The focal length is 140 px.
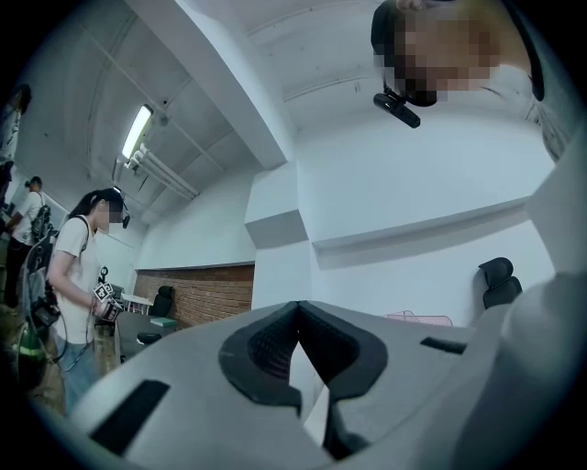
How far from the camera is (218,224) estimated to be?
149.9cm

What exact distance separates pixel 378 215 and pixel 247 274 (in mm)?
1138

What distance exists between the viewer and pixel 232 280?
1.24m

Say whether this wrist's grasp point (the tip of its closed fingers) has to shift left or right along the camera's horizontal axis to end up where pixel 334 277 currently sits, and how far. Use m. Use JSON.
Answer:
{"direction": "right", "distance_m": 0.255}

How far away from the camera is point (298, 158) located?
1342mm

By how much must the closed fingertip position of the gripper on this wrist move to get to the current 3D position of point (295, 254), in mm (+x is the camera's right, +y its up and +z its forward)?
(0, -82, 740)

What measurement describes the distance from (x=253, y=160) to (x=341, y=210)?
1648 millimetres

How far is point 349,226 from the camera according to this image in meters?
0.81

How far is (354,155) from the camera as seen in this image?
1.05 meters

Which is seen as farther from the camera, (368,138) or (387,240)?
(368,138)

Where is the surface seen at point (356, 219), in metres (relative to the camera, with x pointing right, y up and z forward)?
(0.380, 0.080, 0.809)

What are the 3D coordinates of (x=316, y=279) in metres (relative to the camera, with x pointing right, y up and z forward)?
(0.136, -0.284, 0.813)

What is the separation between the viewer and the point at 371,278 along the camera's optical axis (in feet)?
2.53

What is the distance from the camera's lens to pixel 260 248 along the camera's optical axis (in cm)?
99.0

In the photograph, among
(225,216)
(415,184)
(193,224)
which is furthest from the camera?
(193,224)

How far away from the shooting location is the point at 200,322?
117.7 centimetres

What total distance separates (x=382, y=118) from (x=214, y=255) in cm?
238.2

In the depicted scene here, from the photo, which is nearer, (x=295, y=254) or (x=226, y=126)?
(x=295, y=254)

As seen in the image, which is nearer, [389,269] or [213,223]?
[389,269]

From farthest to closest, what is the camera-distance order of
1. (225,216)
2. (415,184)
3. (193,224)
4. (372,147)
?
(193,224), (225,216), (372,147), (415,184)

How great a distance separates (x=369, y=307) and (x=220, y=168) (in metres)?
2.74

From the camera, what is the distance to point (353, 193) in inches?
35.25

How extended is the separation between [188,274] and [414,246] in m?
2.44

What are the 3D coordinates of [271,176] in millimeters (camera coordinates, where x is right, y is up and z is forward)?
(-182, 455, 1067)

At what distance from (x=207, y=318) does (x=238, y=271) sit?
63.1cm

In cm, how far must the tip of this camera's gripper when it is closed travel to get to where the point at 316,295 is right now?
71.6

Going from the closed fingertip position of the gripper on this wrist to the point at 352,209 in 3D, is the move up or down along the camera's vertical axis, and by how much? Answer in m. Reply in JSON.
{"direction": "up", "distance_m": 0.203}
